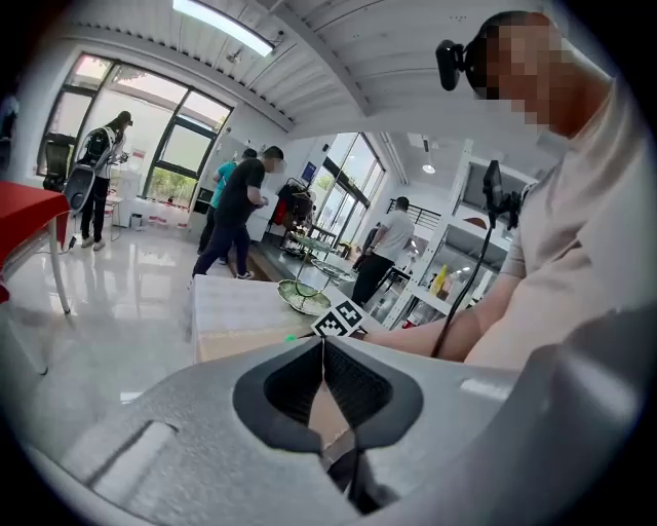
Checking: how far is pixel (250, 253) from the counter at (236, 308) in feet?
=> 7.7 feet
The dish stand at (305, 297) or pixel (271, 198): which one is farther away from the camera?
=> pixel (271, 198)
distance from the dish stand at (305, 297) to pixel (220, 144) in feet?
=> 9.2 feet
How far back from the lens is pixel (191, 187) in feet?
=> 7.4 feet
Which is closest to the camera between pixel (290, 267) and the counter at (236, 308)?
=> the counter at (236, 308)
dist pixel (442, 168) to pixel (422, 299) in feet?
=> 21.4 feet
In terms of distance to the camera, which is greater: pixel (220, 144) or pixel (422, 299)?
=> pixel (220, 144)
